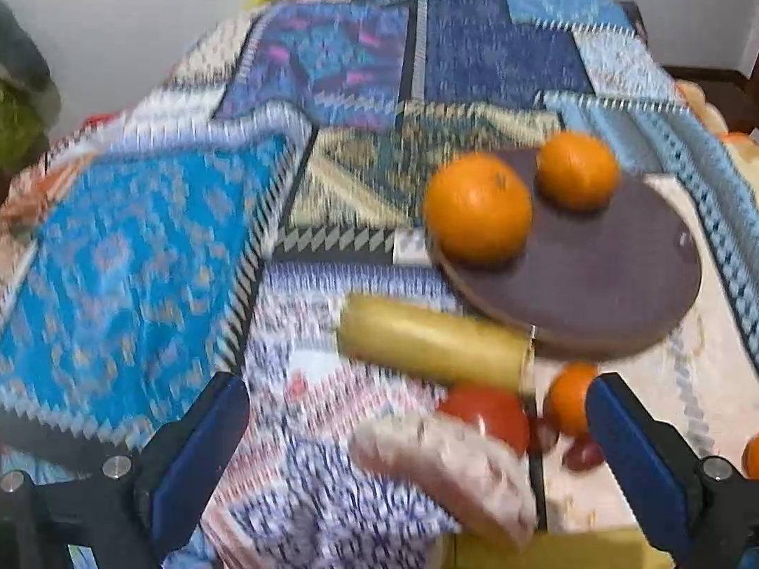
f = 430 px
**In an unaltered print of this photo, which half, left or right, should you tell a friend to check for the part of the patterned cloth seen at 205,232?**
Left.

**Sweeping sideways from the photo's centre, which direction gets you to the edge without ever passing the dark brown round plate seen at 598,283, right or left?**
Left.

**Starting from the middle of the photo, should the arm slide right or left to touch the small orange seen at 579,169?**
Right.

